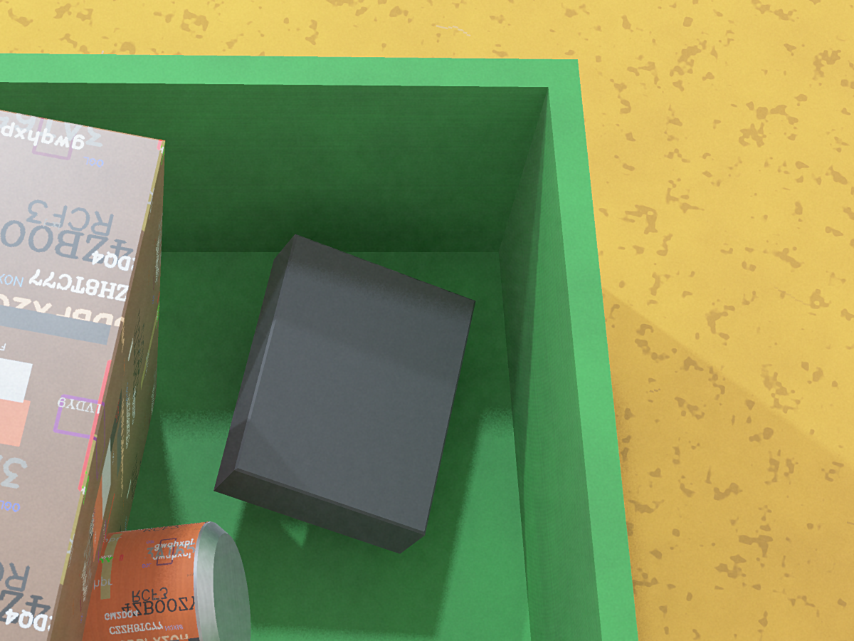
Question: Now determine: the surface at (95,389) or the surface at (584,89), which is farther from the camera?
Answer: The surface at (584,89).

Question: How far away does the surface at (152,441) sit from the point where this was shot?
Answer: 0.853 m.

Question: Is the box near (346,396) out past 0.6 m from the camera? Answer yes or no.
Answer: Yes.

